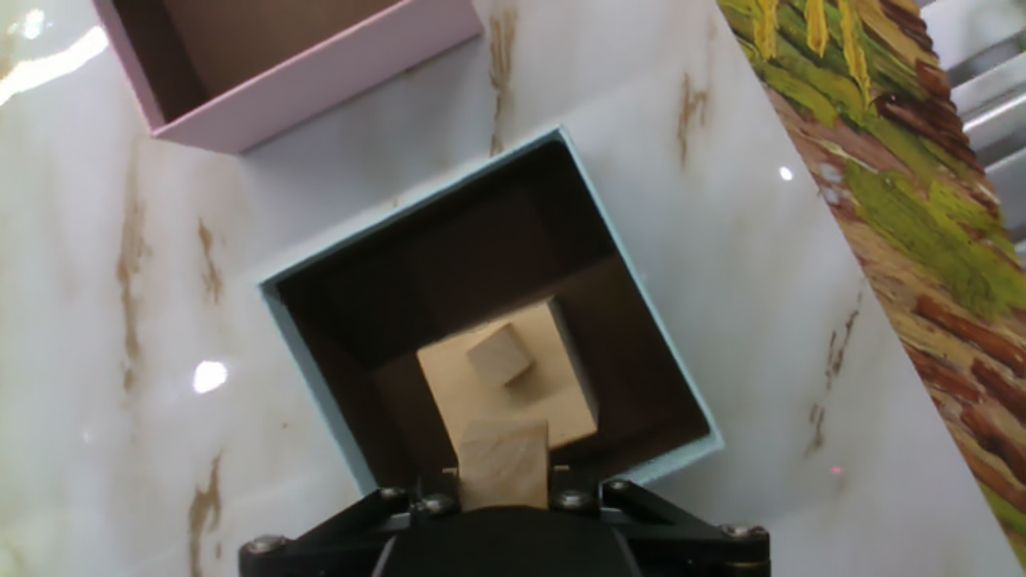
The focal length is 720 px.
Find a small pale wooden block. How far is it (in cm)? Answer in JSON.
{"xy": [500, 358], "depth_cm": 28.7}
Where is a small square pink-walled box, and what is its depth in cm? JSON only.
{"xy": [241, 64], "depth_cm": 36.7}
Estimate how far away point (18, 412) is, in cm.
39.3
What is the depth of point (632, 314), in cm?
35.3
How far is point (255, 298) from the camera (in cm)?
37.5
